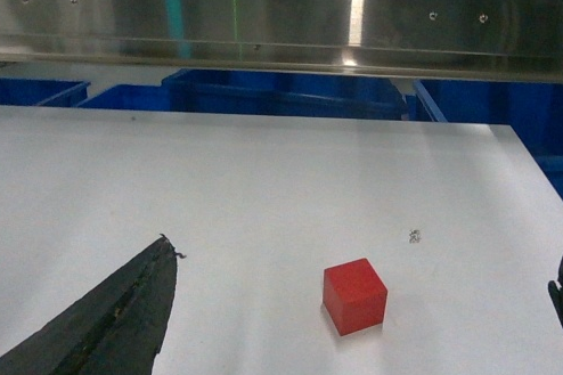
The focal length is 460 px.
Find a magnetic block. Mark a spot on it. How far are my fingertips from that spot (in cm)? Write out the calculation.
Where the fingertips would meet: at (365, 255), depth ~ 10.1 cm
Magnetic block: at (356, 295), depth ~ 31.4 cm
Ahead = object depth - fingertip depth = 31.4 - 10.1 = 21.3 cm
Right of the fingertips ~ 1.3 cm
Down from the fingertips ~ 7.6 cm
Total distance = sqrt(ahead**2 + right**2 + down**2) = sqrt(21.3**2 + 1.3**2 + 7.6**2) = 22.7 cm
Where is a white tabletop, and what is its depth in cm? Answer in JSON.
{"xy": [123, 179], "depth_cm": 48.6}
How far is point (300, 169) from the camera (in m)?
0.52
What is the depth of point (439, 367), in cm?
30.4
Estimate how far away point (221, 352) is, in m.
0.31
